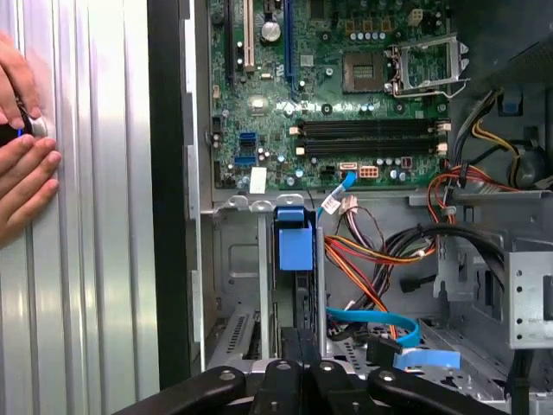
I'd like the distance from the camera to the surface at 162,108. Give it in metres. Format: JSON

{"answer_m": 0.204}

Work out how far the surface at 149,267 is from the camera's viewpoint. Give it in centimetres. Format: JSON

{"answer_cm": 38.8}

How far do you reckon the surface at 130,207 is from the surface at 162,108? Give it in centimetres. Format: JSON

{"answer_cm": 21.4}

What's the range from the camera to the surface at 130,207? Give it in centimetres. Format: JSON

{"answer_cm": 38.6}

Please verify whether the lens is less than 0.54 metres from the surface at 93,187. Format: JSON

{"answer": true}

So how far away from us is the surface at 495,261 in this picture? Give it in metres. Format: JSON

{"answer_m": 0.263}

